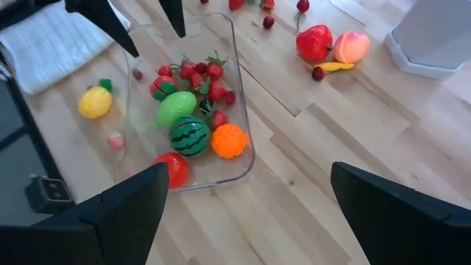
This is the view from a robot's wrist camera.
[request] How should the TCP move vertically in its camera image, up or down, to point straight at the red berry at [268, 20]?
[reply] up
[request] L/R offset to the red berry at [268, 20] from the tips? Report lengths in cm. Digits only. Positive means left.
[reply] -5.5
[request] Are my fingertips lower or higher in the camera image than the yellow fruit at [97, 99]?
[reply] lower
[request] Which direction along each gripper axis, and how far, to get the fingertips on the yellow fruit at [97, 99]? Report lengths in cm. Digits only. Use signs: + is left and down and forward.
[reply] (24.5, 3.7, 30.3)
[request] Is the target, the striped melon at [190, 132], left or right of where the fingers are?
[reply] left
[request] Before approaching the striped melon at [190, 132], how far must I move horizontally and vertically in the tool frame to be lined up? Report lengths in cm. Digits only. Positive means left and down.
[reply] (7.3, 6.6)
